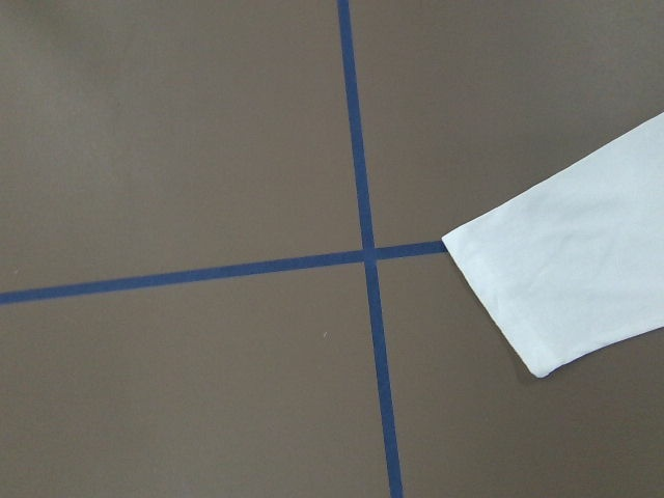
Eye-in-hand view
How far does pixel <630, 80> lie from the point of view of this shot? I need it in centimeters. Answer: Approximately 38.8 centimeters.
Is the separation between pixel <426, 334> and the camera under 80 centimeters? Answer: yes
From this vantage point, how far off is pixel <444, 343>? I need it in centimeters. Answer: Close to 37.9 centimeters.
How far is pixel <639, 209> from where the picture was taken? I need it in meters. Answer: It's about 0.376 meters away.
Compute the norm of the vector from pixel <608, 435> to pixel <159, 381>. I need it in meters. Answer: It's about 0.353 meters.
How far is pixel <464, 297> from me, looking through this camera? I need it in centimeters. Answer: About 38.2 centimeters.
